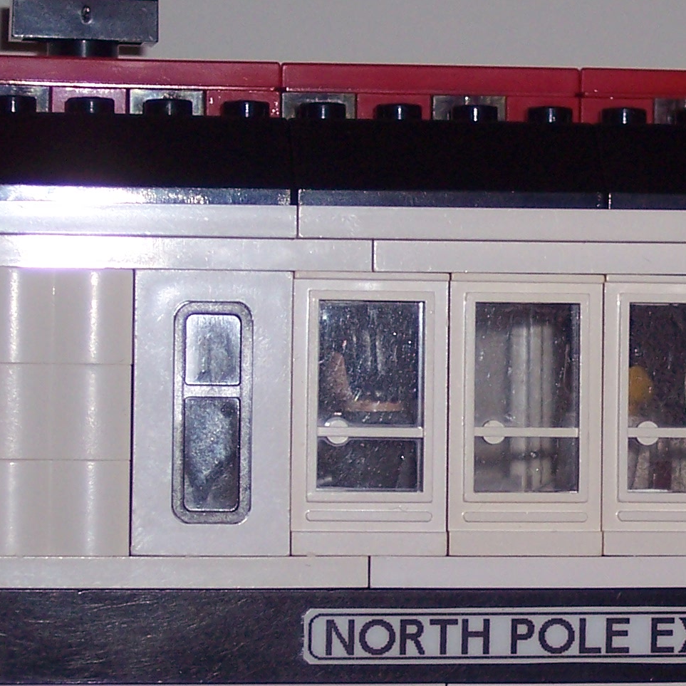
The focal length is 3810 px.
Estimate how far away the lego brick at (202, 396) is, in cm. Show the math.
Edge pixels: (213, 270), (211, 555)
Physical size: about 2.9 cm
Size in the image = sqrt((213 - 211)^2 + (555 - 270)^2) = 285 px
Depth = focal length * physical size / size in the image = 3810 * 2.9 / 285 = 38.8 cm
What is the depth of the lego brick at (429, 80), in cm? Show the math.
Edge pixels: (283, 82), (579, 86)
Physical size: about 3.2 cm
Size in the image = sqrt((579 - 283)^2 + (86 - 82)^2) = 296 px
Depth = focal length * physical size / size in the image = 3810 * 3.2 / 296 = 41.2 cm
